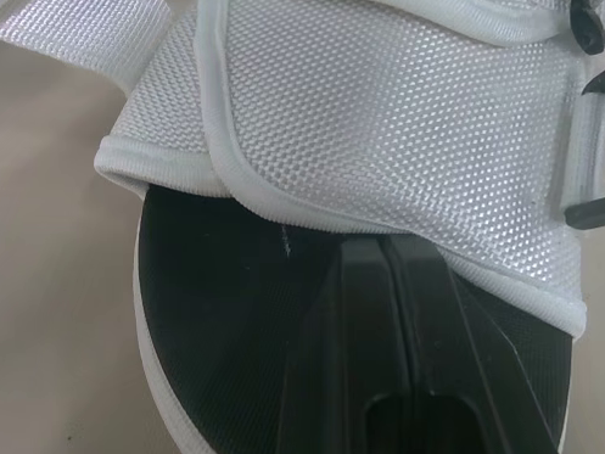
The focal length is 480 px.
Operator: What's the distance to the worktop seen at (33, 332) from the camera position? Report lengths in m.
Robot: Approximately 0.113 m.
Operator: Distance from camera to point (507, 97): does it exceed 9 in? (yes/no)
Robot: No
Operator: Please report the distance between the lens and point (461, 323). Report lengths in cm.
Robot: It's roughly 6.2 cm from the lens.
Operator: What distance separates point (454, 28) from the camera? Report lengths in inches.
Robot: Estimated at 4.2 in.
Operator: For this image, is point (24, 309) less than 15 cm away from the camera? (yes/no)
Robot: Yes
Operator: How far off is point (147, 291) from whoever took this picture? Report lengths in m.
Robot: Close to 0.099 m.
